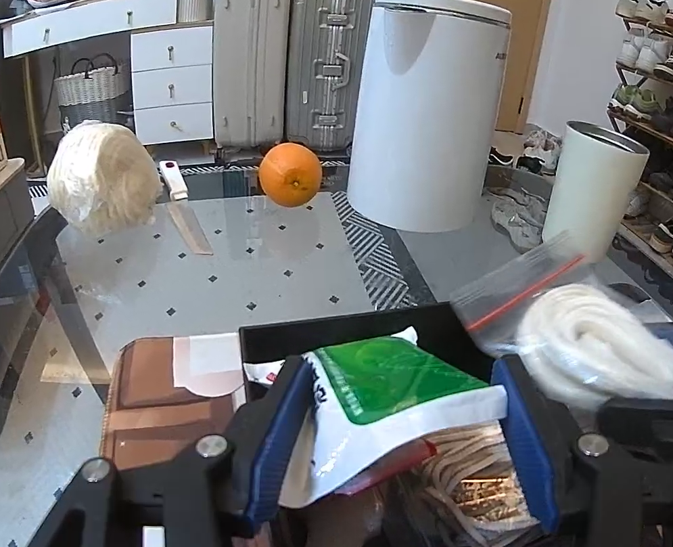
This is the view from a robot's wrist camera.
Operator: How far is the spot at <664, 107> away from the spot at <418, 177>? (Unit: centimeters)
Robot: roughly 154.8 cm
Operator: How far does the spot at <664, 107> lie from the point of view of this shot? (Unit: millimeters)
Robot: I'd estimate 1163 mm.
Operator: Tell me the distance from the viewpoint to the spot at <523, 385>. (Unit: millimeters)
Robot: Somewhere near 95 mm.
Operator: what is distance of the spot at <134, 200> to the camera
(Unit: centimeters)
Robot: The depth is 36.2 cm.
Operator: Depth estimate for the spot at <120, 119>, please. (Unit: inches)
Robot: About 60.0 in from the camera.
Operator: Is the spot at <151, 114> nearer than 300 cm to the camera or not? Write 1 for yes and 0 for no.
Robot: 1
